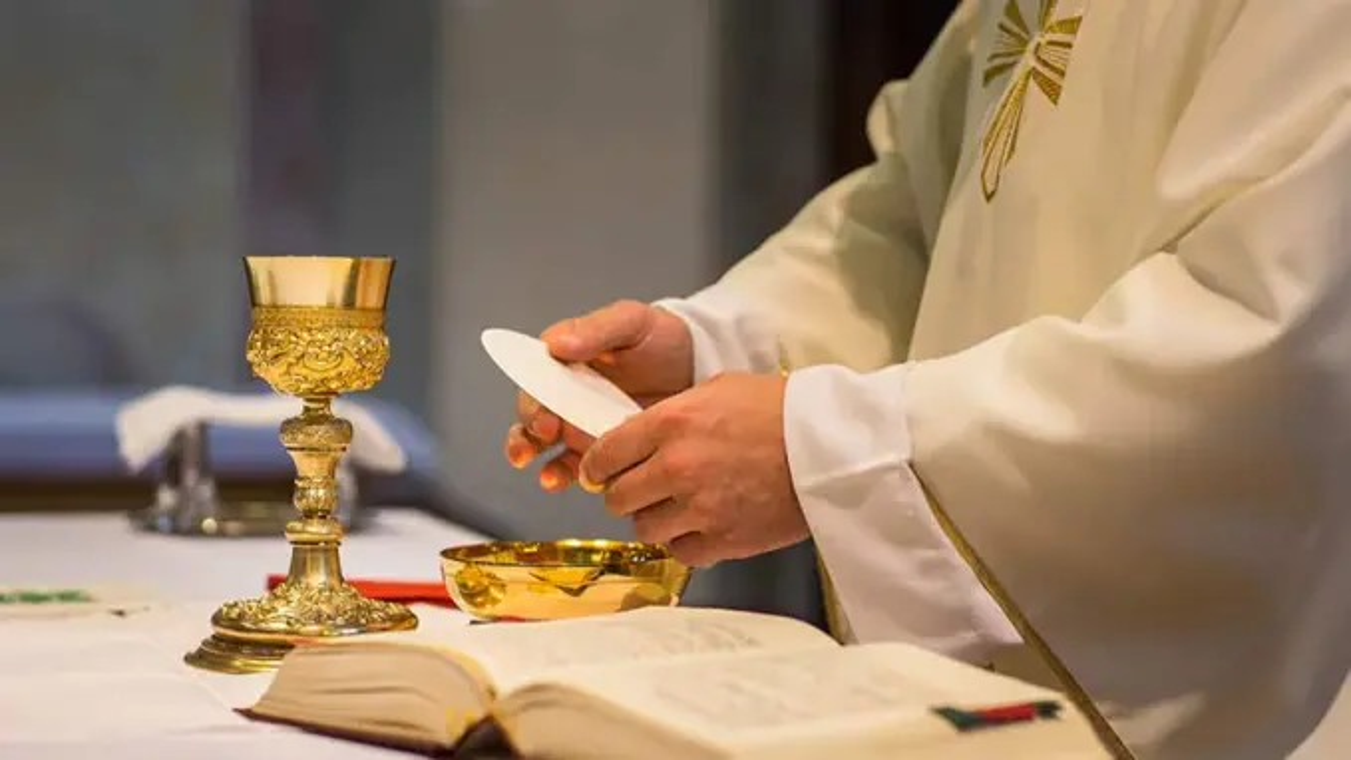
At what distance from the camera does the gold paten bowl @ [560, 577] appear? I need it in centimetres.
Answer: Roughly 170.0 centimetres from the viewpoint.
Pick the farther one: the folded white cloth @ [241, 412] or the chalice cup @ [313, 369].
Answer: I'd go with the folded white cloth.
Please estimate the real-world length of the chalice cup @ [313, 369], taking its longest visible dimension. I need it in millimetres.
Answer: I make the chalice cup @ [313, 369] about 217 millimetres.
